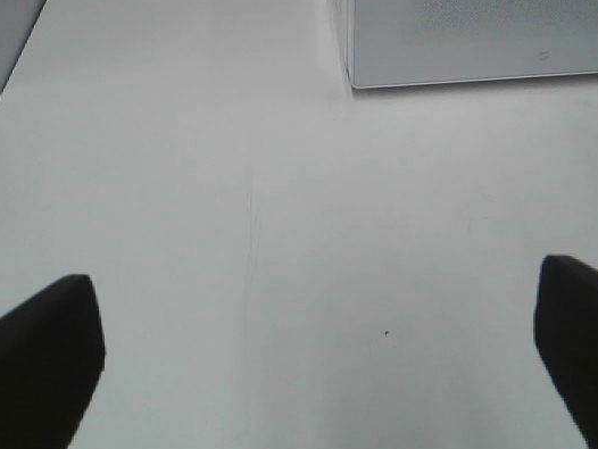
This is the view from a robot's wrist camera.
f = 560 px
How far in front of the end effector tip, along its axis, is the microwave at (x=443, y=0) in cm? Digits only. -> 37.5
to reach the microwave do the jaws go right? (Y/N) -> Y
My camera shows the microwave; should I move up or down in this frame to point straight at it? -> up
